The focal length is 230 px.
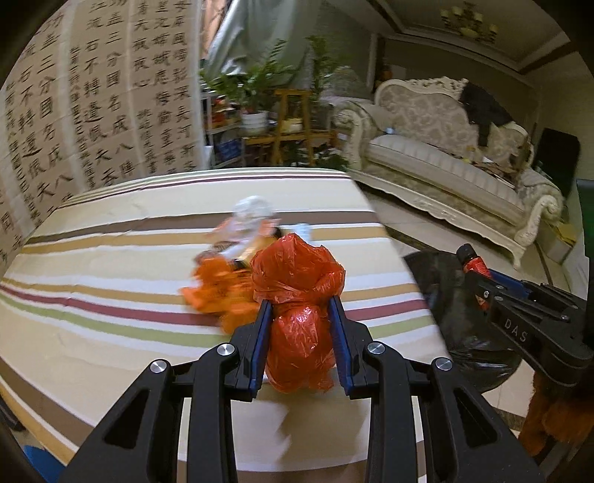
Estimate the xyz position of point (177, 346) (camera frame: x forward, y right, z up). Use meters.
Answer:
(0.153, -0.099, -0.079)

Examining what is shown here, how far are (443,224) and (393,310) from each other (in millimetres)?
1606

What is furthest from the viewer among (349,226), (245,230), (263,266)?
(349,226)

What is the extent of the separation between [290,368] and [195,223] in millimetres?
244

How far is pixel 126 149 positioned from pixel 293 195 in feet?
2.741

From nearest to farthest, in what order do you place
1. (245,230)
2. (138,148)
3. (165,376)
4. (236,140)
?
1. (165,376)
2. (245,230)
3. (138,148)
4. (236,140)

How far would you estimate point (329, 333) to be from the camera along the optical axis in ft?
0.346

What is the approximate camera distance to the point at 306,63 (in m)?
1.281

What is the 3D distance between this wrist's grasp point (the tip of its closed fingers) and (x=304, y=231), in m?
0.138

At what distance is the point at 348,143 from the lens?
60.03 inches

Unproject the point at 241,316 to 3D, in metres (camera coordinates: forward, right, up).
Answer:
(0.148, -0.040, -0.046)

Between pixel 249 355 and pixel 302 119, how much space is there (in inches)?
52.55

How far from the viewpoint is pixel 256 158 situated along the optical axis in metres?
1.469

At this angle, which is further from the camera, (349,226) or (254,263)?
(349,226)

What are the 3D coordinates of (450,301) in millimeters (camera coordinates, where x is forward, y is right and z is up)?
(344, 275, -95)

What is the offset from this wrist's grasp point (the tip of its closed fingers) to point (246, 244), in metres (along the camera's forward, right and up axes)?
(0.093, -0.053, 0.040)

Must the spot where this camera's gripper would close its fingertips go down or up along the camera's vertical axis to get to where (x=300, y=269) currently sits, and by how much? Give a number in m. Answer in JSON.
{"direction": "up", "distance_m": 0.025}

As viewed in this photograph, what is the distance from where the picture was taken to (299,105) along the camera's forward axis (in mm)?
1108

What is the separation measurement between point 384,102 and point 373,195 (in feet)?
3.281

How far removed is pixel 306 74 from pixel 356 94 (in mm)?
2109

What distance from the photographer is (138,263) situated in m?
0.217

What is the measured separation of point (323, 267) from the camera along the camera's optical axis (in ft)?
0.391

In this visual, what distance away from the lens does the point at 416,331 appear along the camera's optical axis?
171 mm

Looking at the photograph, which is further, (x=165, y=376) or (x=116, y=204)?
(x=116, y=204)

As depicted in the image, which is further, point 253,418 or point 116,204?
point 116,204

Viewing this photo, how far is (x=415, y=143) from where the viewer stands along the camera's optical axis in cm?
133.9

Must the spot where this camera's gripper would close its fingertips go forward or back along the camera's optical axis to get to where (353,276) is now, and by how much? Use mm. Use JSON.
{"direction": "forward", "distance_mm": 91}
